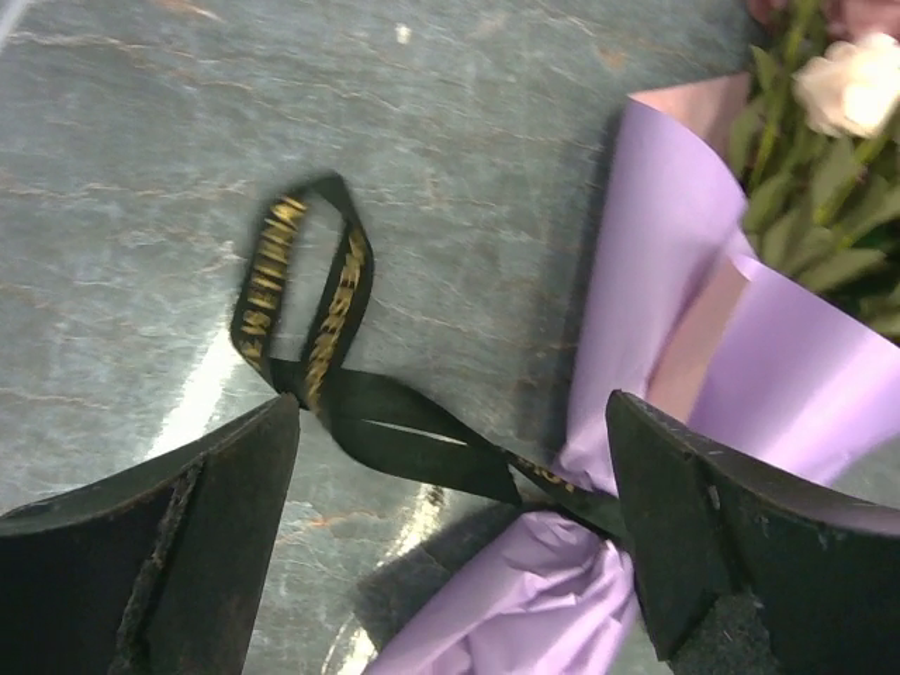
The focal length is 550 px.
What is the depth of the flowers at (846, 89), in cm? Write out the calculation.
Real size ≈ 3.9 cm
Edge pixels: (846, 42), (846, 132)
Size in pixels = 132 - 42 = 90 px
Depth = focal length · real size / size in pixels = 550 · 3.9 / 90 = 23.8 cm
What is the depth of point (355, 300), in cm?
28.4
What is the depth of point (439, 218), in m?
0.30
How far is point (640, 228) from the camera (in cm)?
26.2
